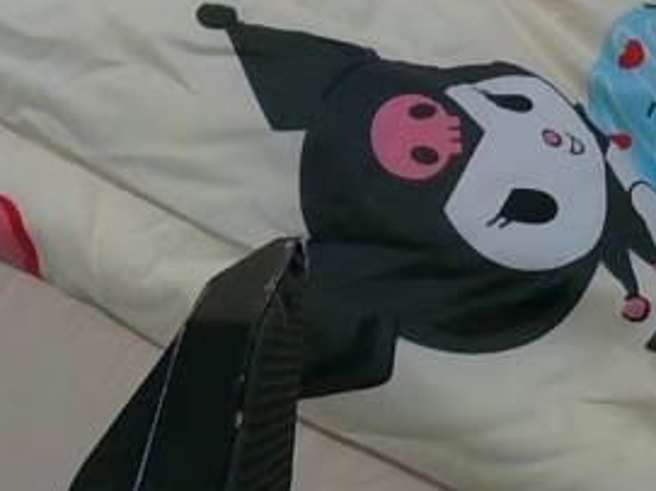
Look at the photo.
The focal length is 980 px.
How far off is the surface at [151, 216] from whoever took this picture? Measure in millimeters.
The depth is 422 millimeters.
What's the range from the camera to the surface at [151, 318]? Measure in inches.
Roughly 16.7 inches from the viewpoint.
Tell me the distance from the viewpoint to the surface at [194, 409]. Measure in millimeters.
It's roughly 82 millimeters from the lens.
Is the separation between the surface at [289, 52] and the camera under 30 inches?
Yes.
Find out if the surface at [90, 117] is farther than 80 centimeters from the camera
No.
